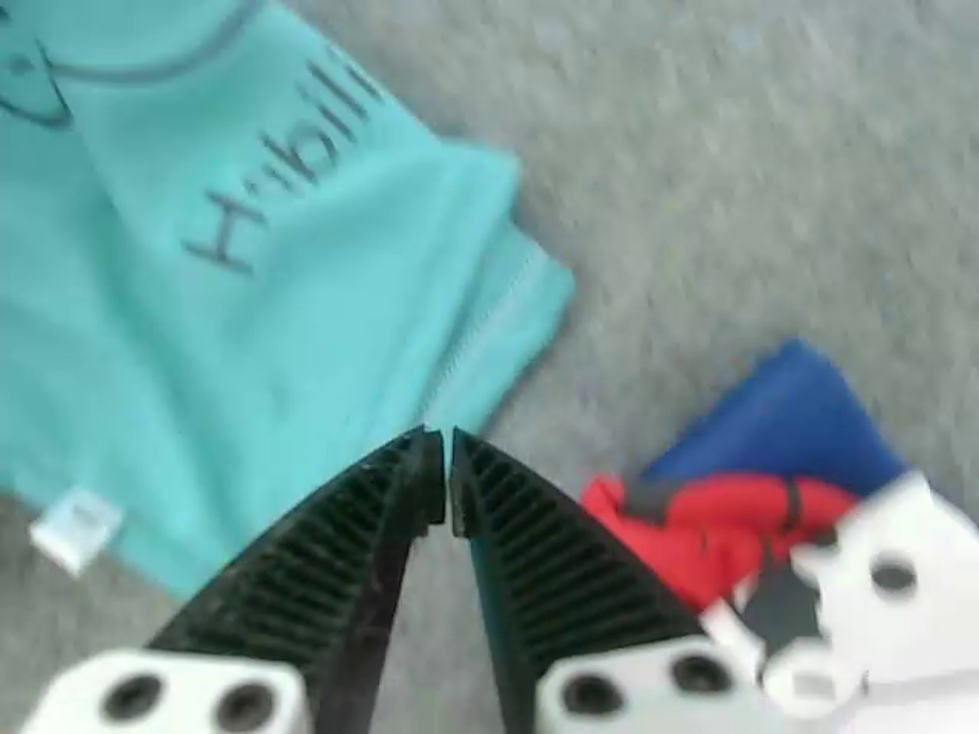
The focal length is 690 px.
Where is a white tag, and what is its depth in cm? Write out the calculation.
Pixel: (80, 523)
Edges: (49, 556), (101, 499)
Size in the image = sqrt((101 - 49)^2 + (556 - 499)^2) = 77 px
True size ≈ 2.3 cm
Depth = focal length * true size / size in the image = 690 * 2.3 / 77 = 20.6 cm
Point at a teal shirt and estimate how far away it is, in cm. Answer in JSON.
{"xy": [260, 276], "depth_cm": 20.0}
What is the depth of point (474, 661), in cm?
23.0
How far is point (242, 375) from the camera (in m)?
0.21
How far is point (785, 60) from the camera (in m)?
0.21
